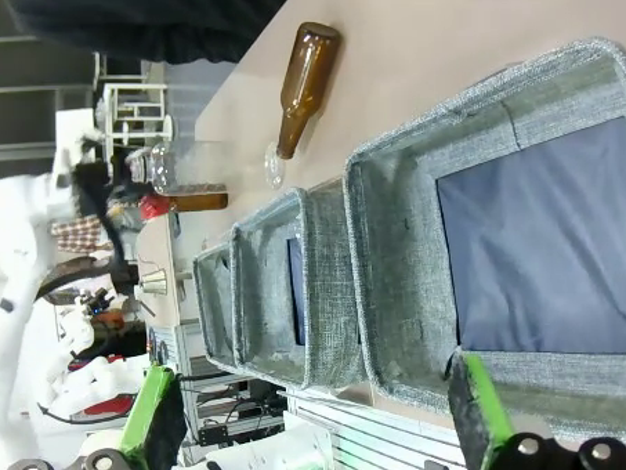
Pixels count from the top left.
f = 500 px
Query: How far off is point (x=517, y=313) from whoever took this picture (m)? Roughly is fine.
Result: 0.38
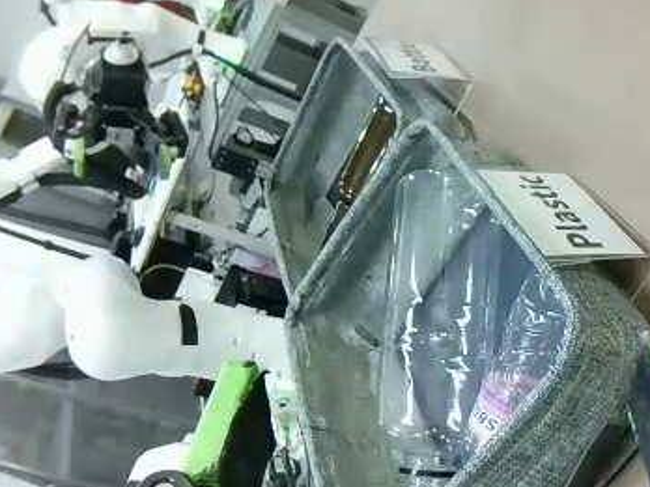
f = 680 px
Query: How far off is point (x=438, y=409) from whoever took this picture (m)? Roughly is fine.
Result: 0.52
